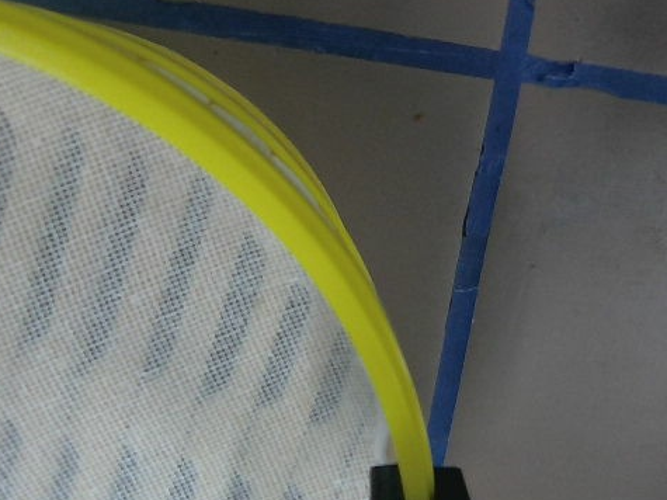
> Guess how far point (518, 141) is from the lens. I need it in inches. Just the number.
9.4
> What's the straight distance from point (500, 219) over to point (601, 336)? I need it in inches. Just the number.
2.7
> Estimate, in the real 3D scene, the distance from point (636, 31) to point (518, 141). I need it in inches. Just the number.
2.2
> Quick check: how far is point (233, 455) from point (506, 389)? I need it in inches. Just the number.
5.3
> In this image, is point (172, 33) over 17in away from the camera? Yes or no?
no
> Camera-wise, point (500, 219) or point (233, 455), which is closer?
point (233, 455)
